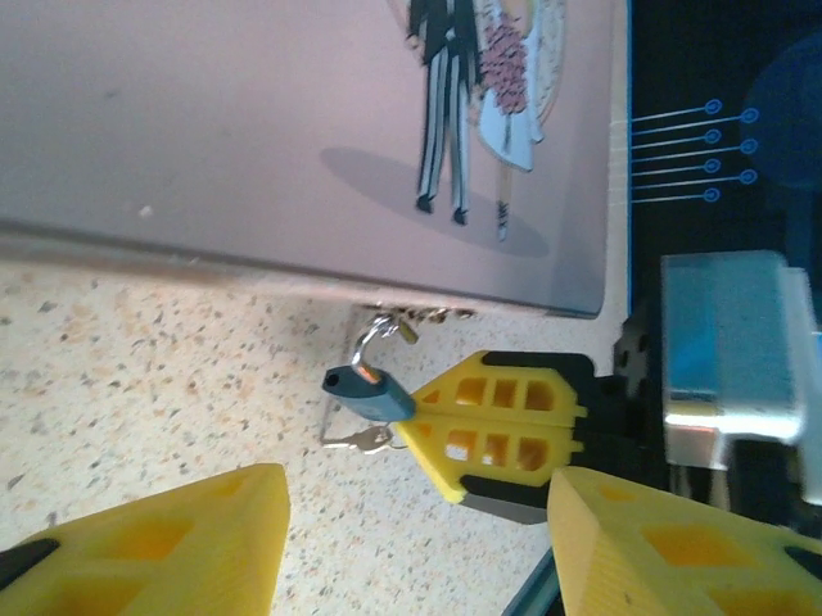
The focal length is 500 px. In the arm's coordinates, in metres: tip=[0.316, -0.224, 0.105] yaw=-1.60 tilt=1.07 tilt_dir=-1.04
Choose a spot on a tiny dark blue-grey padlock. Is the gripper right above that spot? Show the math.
Tiny dark blue-grey padlock: pixel (380, 401)
Where the gripper would land: (152, 427)
Offset right in the image ≈ 0.051 m
Offset up in the image ≈ 0.004 m
Image right, in the arm's axes = (cos(yaw), sin(yaw)) = (cos(-1.60), sin(-1.60)) = (-0.029, -1.000)
Image up, in the arm's axes = (-sin(yaw), cos(yaw)) = (1.000, -0.029)
Move = offset right × image right + offset up × image up = 0.051 × (-0.029, -1.000) + 0.004 × (1.000, -0.029) = (0.003, -0.051) m
New position = tip + move = (0.316, -0.224) + (0.003, -0.051) = (0.319, -0.275) m
Length of the move = √(0.003² + (-0.051)²) = 0.051 m
Lined up (within 0.02 m)? 0.051 ≥ 0.02, so no
